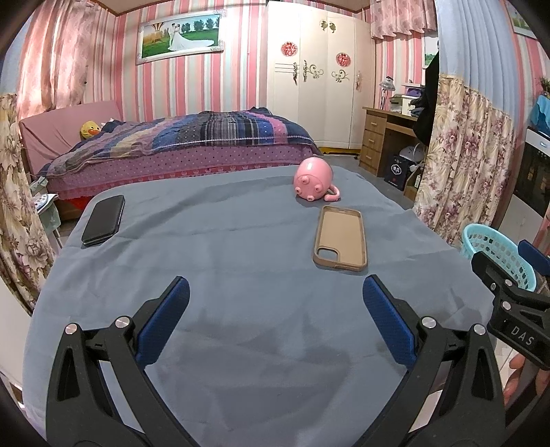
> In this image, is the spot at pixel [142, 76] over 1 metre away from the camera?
yes
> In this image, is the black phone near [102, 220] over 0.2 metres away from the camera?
yes
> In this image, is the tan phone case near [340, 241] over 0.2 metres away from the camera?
yes
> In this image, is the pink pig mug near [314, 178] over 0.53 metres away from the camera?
no
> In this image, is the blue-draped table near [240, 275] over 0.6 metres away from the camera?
no
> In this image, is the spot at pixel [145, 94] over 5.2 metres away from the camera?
no
